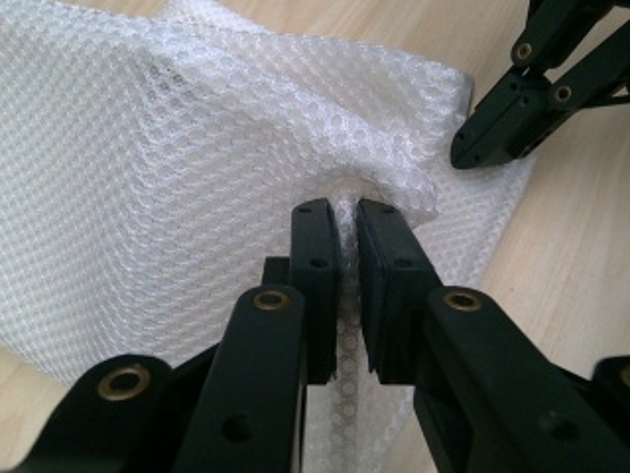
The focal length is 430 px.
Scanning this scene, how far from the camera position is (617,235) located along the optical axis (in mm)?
174

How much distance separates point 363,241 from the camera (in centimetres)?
9.5

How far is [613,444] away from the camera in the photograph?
4.6 cm

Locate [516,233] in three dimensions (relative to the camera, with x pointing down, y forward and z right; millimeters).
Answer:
(-1, 177, 83)

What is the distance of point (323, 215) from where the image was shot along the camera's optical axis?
101mm

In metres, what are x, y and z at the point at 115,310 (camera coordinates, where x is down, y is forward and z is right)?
(0.025, 0.142, -0.067)

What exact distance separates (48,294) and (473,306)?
156mm

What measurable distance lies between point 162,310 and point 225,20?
14.9 centimetres

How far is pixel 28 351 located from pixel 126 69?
0.121 meters

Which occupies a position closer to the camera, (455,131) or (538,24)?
(538,24)

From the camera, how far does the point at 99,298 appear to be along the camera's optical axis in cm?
14.6

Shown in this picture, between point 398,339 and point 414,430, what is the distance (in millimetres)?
88

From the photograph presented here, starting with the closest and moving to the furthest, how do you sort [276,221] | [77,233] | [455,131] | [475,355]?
[475,355] → [276,221] → [77,233] → [455,131]

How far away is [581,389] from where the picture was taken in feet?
0.203

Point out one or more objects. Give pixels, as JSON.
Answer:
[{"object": "mesh cloth", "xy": [140, 168]}]

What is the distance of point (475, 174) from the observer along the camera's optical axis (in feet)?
0.580

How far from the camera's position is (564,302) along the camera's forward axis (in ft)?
0.545

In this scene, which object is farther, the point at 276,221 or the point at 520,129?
the point at 520,129
